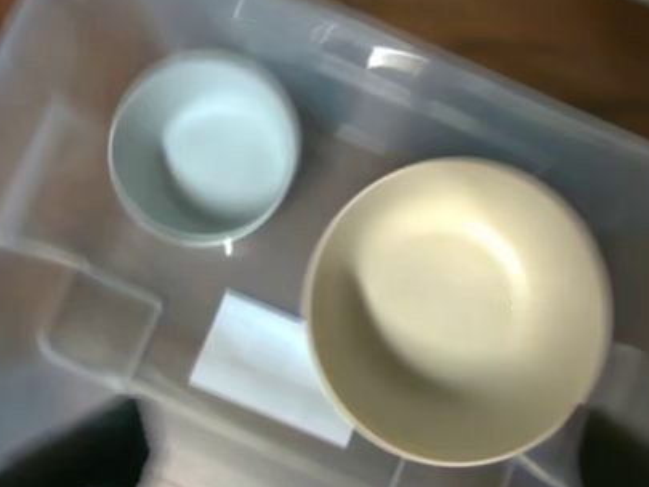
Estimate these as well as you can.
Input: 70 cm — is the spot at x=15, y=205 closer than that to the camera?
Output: yes
